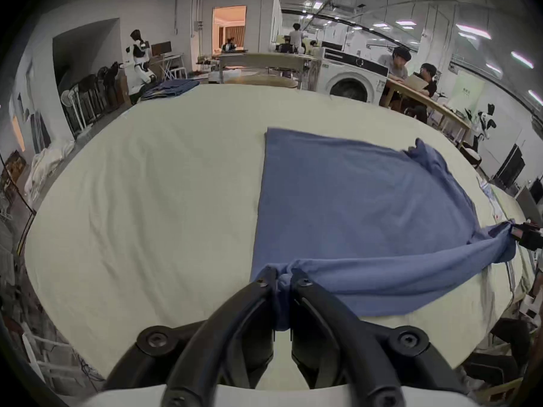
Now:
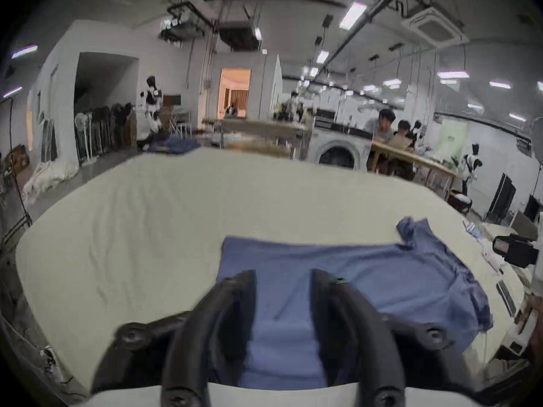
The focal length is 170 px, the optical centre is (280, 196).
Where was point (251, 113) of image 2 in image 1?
[250, 47]
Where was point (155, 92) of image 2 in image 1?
[142, 44]
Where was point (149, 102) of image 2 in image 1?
[137, 56]
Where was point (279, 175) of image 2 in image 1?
[292, 105]
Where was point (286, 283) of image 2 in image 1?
[318, 223]
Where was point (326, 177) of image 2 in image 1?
[343, 109]
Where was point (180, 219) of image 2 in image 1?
[186, 161]
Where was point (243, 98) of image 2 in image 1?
[240, 33]
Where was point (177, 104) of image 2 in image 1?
[167, 51]
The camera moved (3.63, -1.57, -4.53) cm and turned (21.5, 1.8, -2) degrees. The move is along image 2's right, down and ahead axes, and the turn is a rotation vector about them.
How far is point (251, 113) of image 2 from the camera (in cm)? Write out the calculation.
Same point in image 1: (250, 47)
Lens distortion: too large to triangulate
Estimated depth: about 557.4 cm
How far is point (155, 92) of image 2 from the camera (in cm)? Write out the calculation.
Same point in image 1: (142, 44)
Lens distortion: too large to triangulate
Estimated depth: about 232.3 cm
